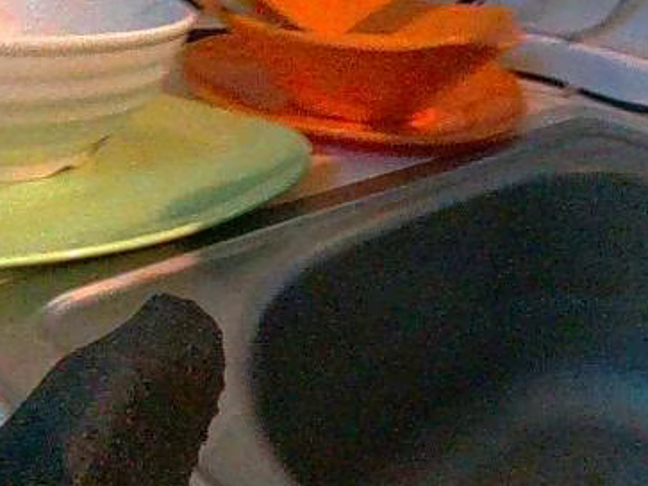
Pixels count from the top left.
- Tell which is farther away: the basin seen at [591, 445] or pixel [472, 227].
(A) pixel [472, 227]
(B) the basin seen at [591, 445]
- B
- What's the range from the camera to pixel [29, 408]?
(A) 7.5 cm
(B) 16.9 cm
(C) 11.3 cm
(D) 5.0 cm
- A
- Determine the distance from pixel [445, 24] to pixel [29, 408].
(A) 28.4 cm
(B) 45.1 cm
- B
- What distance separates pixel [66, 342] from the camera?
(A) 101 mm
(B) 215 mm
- B
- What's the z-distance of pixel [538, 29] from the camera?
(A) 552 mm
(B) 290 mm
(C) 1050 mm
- A
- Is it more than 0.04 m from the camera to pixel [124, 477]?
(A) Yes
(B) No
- A
